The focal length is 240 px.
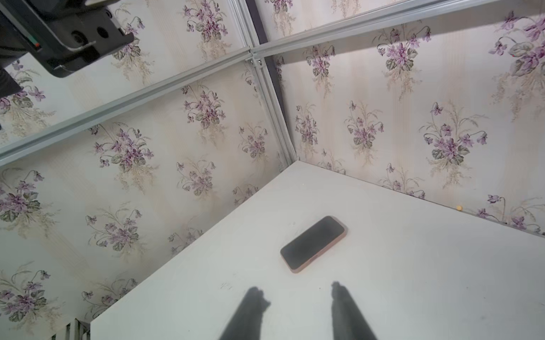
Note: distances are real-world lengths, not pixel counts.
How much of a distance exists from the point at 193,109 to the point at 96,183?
294mm

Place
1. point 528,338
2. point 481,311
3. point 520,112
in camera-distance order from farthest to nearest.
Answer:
point 520,112 > point 481,311 > point 528,338

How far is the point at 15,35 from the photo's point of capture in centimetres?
15.9

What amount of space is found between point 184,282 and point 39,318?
333 mm

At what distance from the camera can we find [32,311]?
60.0cm

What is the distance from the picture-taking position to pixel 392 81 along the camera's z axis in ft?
1.693

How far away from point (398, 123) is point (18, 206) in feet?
2.803

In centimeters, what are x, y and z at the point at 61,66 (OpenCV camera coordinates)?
(-12.5, -5.8, 15.1)

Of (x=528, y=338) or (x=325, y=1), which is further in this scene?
(x=325, y=1)

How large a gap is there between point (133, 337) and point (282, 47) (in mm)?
715

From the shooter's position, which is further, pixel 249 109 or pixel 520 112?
pixel 249 109

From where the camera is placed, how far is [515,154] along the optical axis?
0.391 metres

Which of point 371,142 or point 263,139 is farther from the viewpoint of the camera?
point 263,139

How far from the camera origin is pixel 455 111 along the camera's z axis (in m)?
0.441

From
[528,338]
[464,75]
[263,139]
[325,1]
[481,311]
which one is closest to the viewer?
[528,338]

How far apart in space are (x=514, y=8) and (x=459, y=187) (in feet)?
1.023

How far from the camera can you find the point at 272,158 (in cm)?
91.6

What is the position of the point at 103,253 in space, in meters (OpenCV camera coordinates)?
(-0.432, 0.200, 0.661)

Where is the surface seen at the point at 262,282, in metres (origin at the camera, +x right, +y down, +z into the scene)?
(-0.018, 0.224, 0.521)

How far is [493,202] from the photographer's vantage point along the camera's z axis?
44.6cm

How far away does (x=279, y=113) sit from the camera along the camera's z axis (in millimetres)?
851

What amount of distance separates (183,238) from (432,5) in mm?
808

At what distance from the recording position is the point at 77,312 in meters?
0.651
